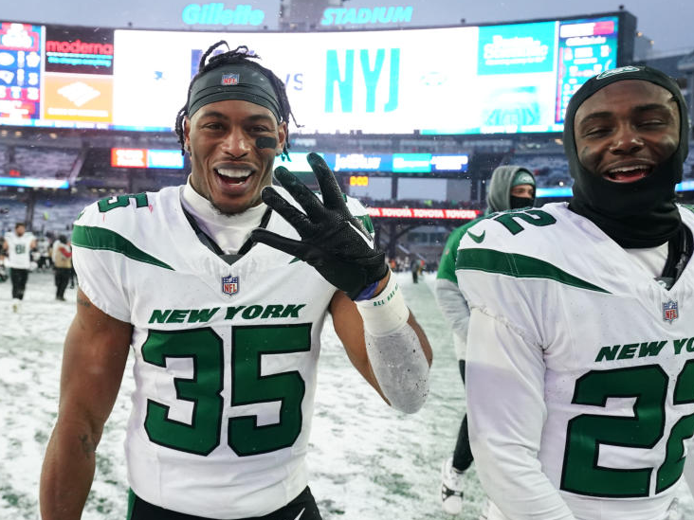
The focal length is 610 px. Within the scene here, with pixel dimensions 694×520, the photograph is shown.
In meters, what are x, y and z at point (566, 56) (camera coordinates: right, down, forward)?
(10.86, -10.09, 29.31)

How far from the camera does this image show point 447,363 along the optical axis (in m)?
7.62

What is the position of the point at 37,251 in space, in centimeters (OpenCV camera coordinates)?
(-1253, -36, 2566)

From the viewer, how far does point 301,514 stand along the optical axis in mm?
1760

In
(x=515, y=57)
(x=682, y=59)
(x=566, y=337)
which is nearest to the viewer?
(x=566, y=337)

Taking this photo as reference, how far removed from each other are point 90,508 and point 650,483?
2.83m

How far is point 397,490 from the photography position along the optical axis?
353 cm

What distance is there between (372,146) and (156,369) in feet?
160

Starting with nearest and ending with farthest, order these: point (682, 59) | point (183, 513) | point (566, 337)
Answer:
point (566, 337)
point (183, 513)
point (682, 59)

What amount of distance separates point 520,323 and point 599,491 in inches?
17.8

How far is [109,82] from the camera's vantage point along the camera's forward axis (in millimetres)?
34108

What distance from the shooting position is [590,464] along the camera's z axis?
143cm

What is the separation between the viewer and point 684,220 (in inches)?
64.8

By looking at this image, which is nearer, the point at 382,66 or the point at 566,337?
the point at 566,337

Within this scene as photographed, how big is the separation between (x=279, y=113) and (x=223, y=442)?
3.46 feet

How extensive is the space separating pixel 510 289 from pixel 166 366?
3.11ft

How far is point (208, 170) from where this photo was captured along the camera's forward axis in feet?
6.05

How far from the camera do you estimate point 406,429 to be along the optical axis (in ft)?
15.4

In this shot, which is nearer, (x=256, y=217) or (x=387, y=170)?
(x=256, y=217)

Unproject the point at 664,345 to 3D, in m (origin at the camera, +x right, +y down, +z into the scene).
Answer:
(0.77, 0.21, 1.43)

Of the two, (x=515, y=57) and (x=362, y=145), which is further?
(x=362, y=145)

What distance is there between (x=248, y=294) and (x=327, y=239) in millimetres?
393

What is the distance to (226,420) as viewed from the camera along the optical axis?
1.68m
